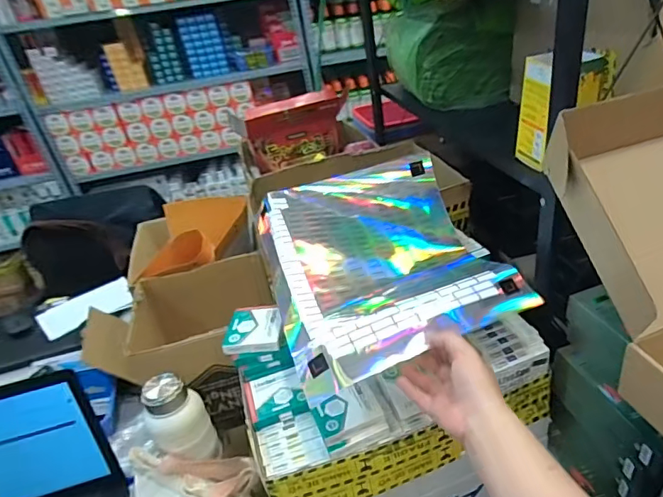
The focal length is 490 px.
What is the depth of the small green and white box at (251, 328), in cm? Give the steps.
Edge pixels: (226, 330), (281, 330)
Actual span: about 8.2 cm
Apparent span = 281 - 226 = 55 px
Distance from the camera = focal length * actual span / apparent span = 490 * 8.2 / 55 = 73.1 cm
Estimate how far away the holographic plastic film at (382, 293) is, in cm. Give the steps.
Edge pixels: (307, 400), (541, 296)
Actual span: about 34.3 cm
Apparent span = sqrt((541 - 307)^2 + (400 - 296)^2) = 256 px
Distance from the camera = focal length * actual span / apparent span = 490 * 34.3 / 256 = 65.7 cm
